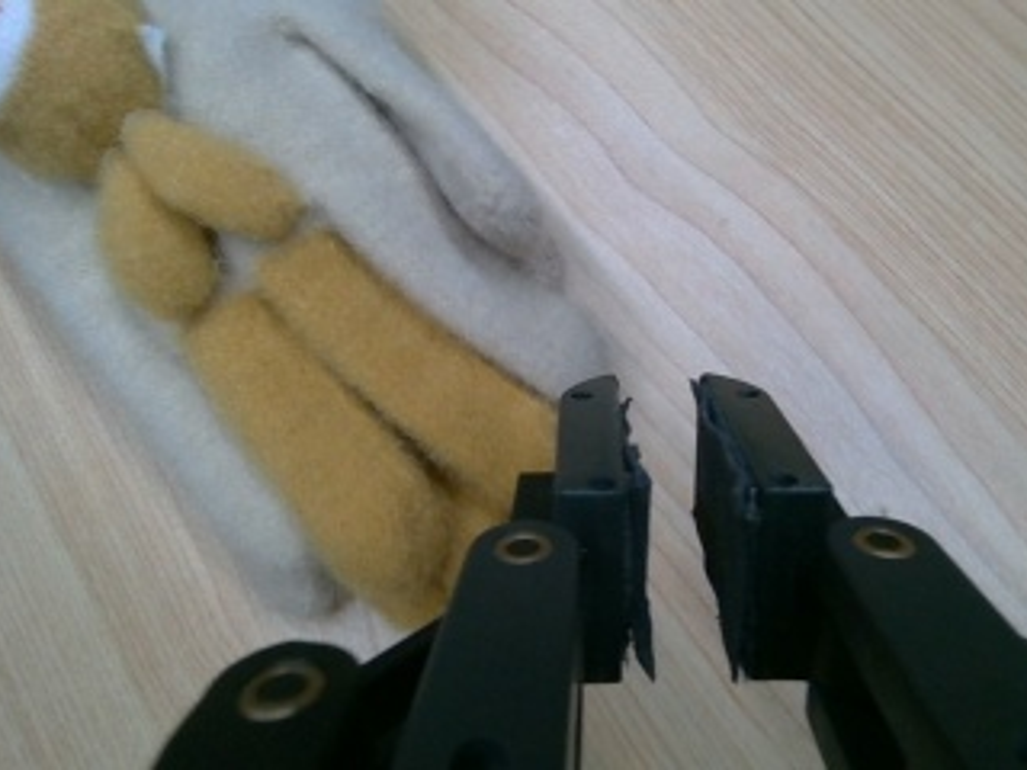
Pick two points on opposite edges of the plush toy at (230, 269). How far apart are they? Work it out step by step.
Real size ≈ 8.7 cm
Edge pixels: (94, 371), (454, 103)
Size in the image = √((454 - 94)² + (371 - 103)²) = 449 px
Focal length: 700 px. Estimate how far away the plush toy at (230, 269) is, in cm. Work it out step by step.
Depth = focal length × real size / size in the image = 700 × 8.7 / 449 = 13.6 cm
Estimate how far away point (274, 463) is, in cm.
12.2
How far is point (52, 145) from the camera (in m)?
0.117
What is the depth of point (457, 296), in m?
0.130
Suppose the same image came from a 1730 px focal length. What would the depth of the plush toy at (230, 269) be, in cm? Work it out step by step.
Depth = focal length × real size / size in the image = 1730 × 8.7 / 449 = 33.5 cm
